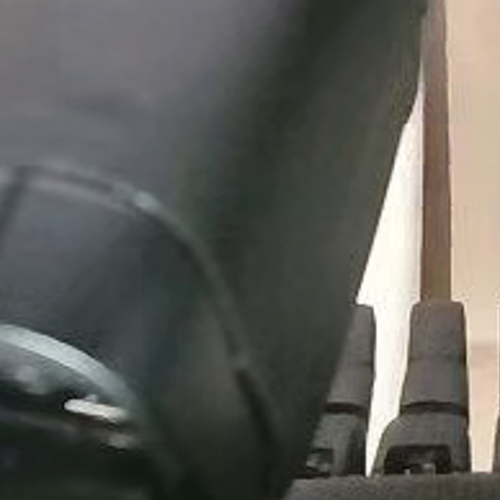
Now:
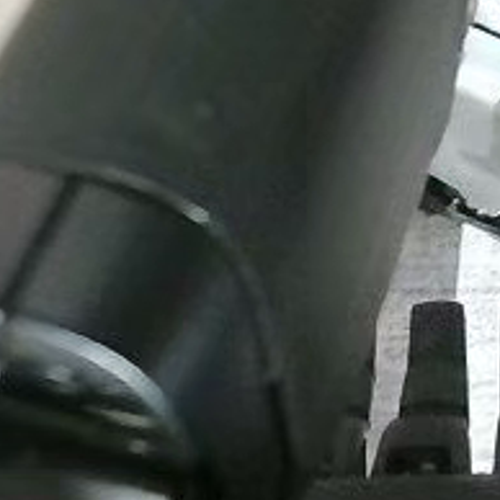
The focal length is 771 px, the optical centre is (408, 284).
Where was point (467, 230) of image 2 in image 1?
out of view
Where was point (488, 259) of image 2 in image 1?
out of view
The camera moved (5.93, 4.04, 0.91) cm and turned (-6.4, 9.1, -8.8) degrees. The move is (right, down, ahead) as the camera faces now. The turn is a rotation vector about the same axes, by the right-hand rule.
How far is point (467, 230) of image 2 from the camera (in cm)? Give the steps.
In image 1: out of view, so can't triangulate
Depth ≈ 61.5 cm
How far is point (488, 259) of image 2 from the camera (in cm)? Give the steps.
In image 1: out of view, so can't triangulate
Depth ≈ 61.3 cm
